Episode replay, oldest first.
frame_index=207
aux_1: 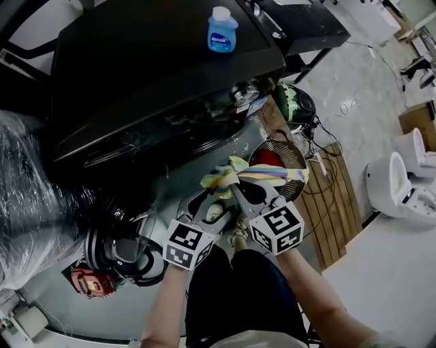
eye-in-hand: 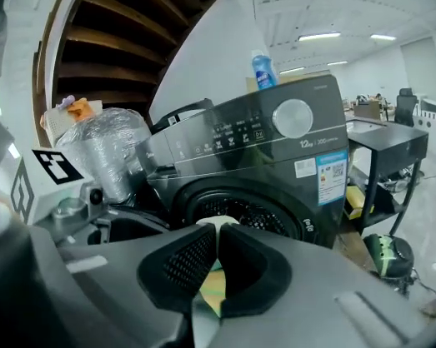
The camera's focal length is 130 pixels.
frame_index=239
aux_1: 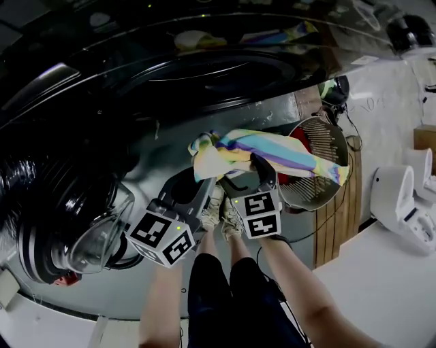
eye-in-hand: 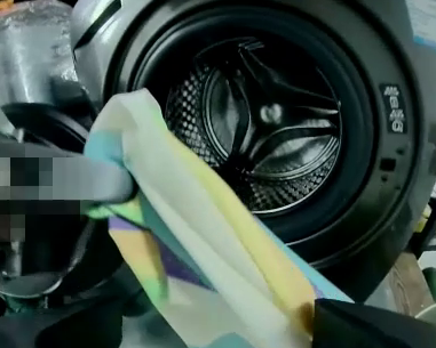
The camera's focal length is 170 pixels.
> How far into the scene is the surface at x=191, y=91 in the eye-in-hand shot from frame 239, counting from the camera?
588 mm
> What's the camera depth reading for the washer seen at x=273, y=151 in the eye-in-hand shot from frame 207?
201 mm
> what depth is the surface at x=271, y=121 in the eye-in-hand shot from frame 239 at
639 mm
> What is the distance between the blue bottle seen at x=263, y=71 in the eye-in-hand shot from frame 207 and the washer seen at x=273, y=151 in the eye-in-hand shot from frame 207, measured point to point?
180 mm
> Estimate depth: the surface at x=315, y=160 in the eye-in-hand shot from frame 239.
599 mm
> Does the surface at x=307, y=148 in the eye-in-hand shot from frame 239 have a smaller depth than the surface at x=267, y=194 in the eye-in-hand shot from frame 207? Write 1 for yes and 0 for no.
0
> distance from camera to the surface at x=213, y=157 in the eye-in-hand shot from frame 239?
750 mm
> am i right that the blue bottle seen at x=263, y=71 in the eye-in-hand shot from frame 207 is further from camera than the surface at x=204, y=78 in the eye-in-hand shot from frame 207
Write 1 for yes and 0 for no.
0
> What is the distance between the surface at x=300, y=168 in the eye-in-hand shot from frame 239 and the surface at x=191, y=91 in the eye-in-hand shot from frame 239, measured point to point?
481 mm
